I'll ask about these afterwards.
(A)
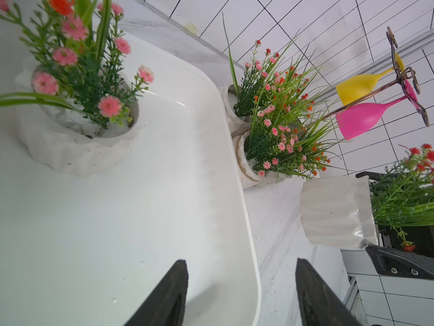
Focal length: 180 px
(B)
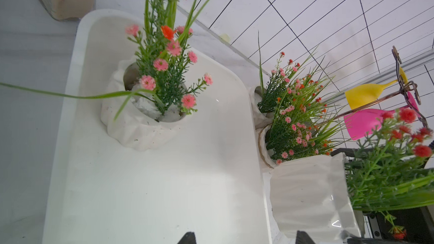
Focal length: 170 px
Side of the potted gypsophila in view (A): left.
